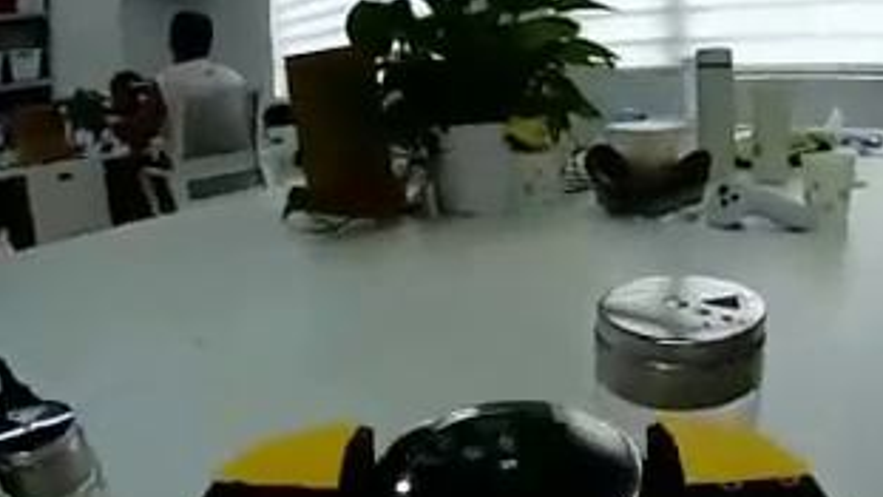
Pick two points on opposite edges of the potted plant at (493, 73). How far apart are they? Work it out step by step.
Physical span ≈ 28.8 cm
Opposite edges: (391, 119), (583, 34)
Apparent span = sqrt((583 - 391)^2 + (119 - 34)^2) = 210 px
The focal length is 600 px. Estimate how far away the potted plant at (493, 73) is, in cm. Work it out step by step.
Distance = focal length * physical span / apparent span = 600 * 28.8 / 210 = 82.3 cm
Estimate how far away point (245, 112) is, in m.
2.44
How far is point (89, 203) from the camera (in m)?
2.15
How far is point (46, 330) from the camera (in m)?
0.42
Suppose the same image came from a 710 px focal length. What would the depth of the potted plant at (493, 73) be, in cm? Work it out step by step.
Distance = focal length * physical span / apparent span = 710 * 28.8 / 210 = 97.4 cm
